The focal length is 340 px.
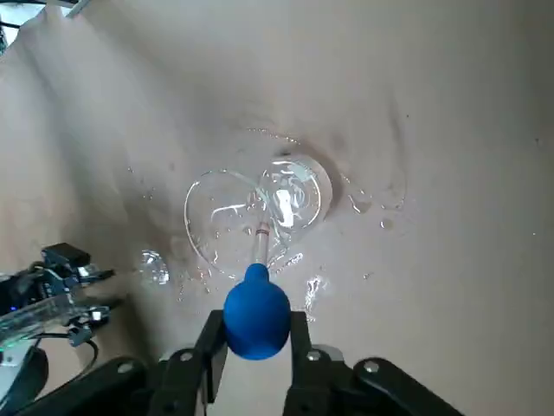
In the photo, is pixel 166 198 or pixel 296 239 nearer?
pixel 296 239

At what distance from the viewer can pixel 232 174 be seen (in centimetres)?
40.1

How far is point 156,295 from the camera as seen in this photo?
544 millimetres

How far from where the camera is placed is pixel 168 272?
513 millimetres

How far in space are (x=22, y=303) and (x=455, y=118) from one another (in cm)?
52.7

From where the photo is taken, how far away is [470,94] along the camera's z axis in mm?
263

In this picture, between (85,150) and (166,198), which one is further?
(85,150)

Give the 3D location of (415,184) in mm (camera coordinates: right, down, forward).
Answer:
(124, -23, 302)

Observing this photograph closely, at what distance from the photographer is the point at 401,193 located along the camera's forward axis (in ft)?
1.017

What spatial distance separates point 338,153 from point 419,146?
75mm

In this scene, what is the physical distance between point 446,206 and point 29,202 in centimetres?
75.7

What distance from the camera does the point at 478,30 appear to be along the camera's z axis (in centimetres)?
25.0

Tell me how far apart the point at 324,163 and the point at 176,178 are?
215mm

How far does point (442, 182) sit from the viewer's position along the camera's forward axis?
0.951ft

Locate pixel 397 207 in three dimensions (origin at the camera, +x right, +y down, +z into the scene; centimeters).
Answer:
(11.3, -0.2, 31.5)

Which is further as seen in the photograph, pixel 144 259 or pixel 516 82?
pixel 144 259

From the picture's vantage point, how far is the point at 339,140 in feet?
1.068
